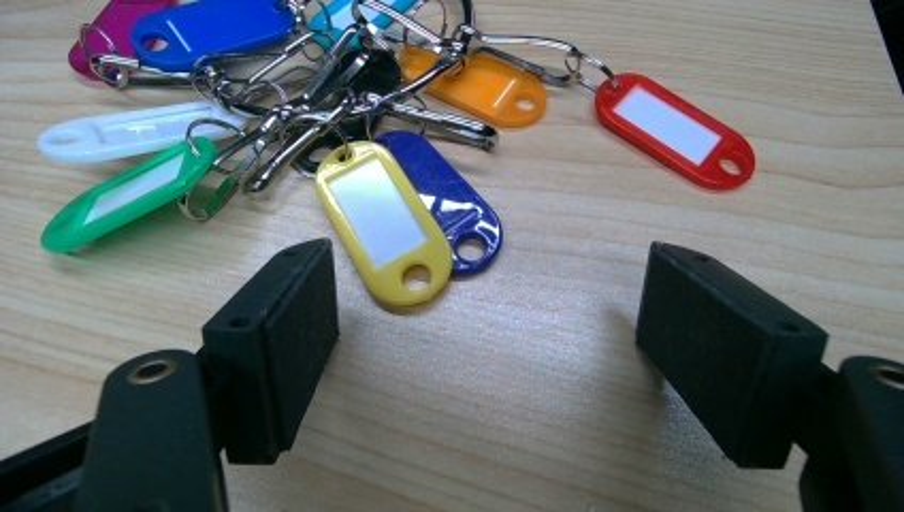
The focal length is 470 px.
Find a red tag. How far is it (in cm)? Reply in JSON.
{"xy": [674, 129], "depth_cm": 13.1}
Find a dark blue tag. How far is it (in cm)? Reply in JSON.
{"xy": [455, 203], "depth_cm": 11.7}
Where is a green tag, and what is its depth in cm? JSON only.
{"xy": [126, 195], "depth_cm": 10.9}
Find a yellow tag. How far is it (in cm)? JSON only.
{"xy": [378, 222], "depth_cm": 11.2}
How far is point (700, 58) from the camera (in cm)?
15.1
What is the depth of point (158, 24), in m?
0.13
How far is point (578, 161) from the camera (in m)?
0.13
